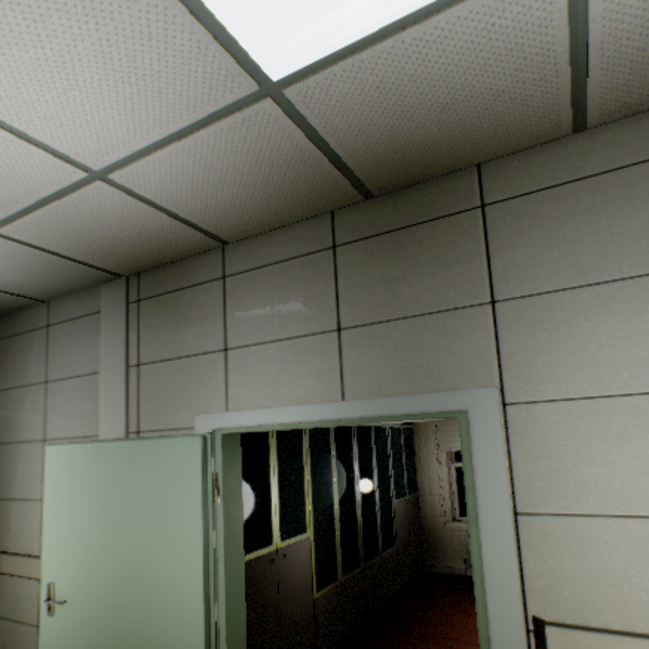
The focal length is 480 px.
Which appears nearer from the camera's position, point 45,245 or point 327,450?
point 45,245

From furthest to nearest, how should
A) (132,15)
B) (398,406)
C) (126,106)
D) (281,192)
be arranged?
(281,192), (398,406), (126,106), (132,15)

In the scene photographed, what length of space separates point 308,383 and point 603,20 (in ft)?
6.36

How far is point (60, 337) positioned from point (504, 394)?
137 inches

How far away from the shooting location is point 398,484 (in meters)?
6.26

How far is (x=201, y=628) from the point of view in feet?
8.54

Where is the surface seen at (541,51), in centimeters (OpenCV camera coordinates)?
(75, -94, 182)

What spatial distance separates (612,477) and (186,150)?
2.30 meters

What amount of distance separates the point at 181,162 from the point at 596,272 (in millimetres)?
1918

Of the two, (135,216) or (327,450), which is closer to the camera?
(135,216)

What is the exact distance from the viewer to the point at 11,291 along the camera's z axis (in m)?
3.74

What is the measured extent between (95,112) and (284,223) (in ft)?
4.05

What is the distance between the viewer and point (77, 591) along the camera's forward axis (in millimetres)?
2998

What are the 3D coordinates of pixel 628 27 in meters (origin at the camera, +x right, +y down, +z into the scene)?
(1.01, -0.97, 1.76)

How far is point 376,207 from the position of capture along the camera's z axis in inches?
108

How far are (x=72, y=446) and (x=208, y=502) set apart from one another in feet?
4.00

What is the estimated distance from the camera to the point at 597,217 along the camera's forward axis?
7.25 feet

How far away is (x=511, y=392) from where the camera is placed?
2210 millimetres

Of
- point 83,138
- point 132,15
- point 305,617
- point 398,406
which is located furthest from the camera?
point 305,617

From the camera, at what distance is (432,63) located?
1.83 meters

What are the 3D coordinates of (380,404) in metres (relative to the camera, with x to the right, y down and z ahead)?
(0.29, 0.43, 2.46)

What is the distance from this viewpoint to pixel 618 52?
73.4 inches

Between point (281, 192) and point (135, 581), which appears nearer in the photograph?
point (281, 192)
